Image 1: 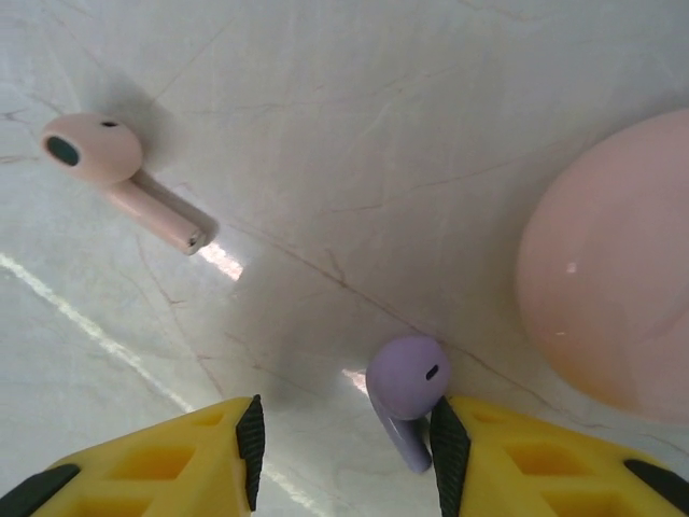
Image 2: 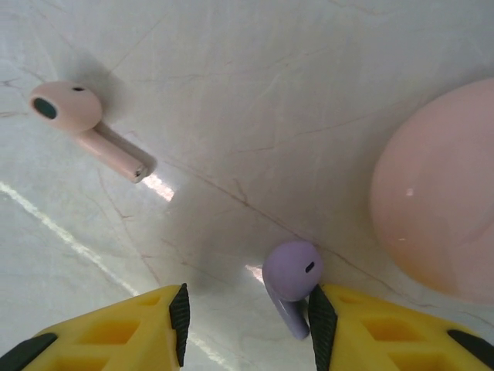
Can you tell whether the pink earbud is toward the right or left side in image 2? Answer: left
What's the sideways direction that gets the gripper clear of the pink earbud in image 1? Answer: right
